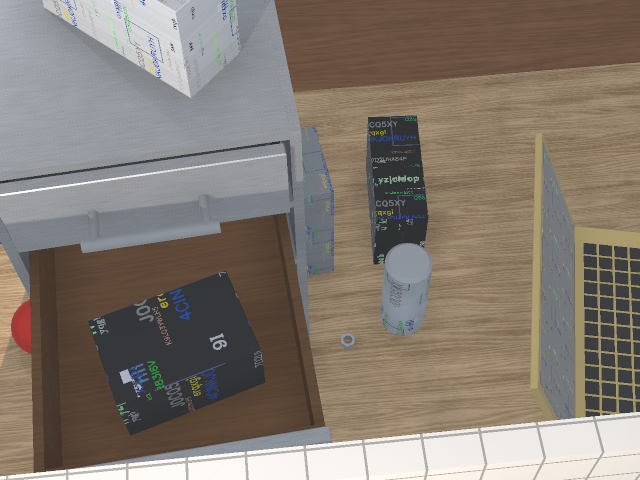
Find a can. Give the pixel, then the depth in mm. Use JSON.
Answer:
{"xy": [405, 288], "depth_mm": 1118}

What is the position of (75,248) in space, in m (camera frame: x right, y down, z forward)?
(-0.229, 0.008, 0.944)

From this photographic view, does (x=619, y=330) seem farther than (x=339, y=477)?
Yes

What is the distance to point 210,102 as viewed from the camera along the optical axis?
2.614 ft

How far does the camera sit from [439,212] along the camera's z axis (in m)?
1.314

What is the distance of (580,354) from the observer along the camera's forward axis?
3.905 feet

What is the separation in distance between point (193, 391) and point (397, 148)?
1.696 feet

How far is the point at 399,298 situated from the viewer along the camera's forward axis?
3.739ft

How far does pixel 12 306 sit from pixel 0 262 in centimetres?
6.8

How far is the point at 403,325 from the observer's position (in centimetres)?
119.2

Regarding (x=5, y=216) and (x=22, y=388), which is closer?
(x=5, y=216)

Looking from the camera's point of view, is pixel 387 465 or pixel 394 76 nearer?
pixel 387 465

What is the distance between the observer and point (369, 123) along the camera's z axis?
1261 millimetres

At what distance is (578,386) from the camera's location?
116.8 centimetres

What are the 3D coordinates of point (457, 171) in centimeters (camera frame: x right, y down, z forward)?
(18.4, -9.2, 134.9)

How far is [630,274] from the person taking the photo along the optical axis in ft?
4.093

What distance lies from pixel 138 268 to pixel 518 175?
23.93 inches

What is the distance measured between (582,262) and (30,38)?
2.404 ft
